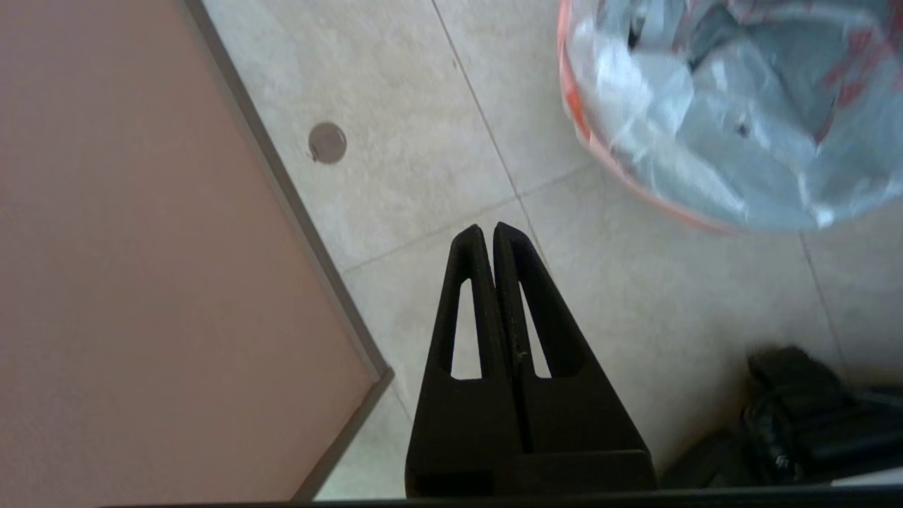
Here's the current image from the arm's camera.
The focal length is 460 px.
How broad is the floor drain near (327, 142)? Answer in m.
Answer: ~0.061m
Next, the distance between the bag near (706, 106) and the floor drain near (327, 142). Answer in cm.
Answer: ~50.7cm
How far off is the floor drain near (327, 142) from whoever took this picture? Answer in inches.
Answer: ~26.6in
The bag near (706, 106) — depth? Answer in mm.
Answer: ~337mm
